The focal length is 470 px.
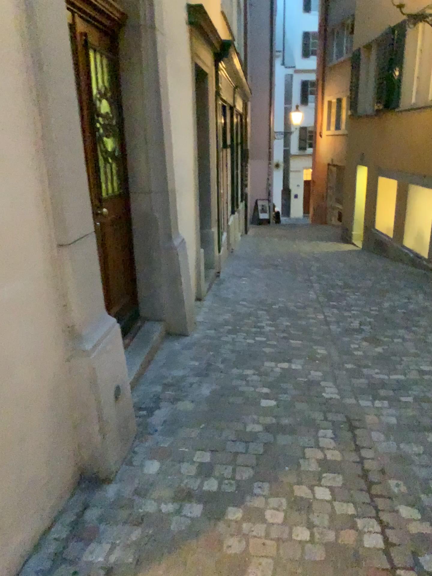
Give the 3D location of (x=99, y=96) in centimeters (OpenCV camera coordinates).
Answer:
(-84, -133, 340)

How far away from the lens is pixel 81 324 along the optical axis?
2.09 metres

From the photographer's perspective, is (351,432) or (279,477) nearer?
(279,477)

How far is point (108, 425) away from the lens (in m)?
2.23

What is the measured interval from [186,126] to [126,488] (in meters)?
3.45

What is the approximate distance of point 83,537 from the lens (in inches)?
71.4

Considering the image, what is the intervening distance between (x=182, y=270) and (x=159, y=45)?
1.79 metres

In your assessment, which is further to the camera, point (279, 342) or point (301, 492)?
point (279, 342)

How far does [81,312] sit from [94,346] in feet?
0.54

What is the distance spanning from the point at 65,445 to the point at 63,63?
156 cm

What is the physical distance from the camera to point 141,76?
3.52m

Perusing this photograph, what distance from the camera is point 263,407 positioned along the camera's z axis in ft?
9.48

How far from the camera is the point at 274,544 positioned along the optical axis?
179 cm

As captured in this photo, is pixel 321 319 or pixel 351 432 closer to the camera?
pixel 351 432

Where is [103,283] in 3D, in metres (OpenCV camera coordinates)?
(-0.85, 0.01, 3.62)

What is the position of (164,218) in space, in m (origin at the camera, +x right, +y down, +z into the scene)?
(-0.42, -0.52, 3.87)

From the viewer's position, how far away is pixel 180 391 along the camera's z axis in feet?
10.1

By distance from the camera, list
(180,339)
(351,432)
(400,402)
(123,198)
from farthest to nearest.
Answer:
(180,339)
(123,198)
(400,402)
(351,432)

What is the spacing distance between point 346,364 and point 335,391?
1.76ft

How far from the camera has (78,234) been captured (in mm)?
2066

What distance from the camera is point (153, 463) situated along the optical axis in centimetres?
230

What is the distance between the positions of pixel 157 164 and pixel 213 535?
2.74 metres

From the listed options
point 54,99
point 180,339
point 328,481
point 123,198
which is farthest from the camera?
point 180,339
